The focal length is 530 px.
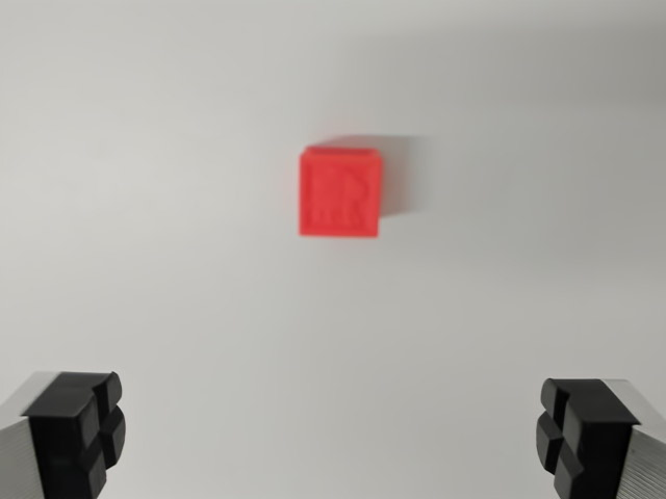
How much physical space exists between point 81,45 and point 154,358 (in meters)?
0.243

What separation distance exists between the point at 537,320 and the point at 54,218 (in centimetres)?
38.5

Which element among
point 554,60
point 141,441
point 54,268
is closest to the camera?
point 554,60

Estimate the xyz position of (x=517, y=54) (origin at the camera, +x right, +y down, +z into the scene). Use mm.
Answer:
(123, -138, 370)

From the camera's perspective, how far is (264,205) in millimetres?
401

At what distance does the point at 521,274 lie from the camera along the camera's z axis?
0.415 meters

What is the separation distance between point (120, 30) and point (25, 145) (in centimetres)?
11.1

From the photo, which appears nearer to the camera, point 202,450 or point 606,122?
point 606,122

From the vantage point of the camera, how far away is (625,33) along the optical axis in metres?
0.366

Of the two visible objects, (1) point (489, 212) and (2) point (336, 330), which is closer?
(1) point (489, 212)

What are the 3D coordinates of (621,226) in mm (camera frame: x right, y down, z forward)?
(213, -19, 404)

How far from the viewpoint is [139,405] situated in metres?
0.449

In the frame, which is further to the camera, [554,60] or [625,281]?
[625,281]

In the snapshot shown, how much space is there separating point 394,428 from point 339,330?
10.3 cm

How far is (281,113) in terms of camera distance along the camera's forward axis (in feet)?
1.255

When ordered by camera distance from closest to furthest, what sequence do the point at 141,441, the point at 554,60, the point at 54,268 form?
the point at 554,60 < the point at 54,268 < the point at 141,441

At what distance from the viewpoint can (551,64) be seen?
0.372m

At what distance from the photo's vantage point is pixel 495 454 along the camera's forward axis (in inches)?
18.14

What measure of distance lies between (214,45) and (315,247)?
16.2cm

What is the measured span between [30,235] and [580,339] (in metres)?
0.441

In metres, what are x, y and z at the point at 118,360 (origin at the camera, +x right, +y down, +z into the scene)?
(-0.184, 0.090, 0.437)

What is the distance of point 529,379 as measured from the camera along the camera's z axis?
44.0cm

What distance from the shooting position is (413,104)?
1.247ft
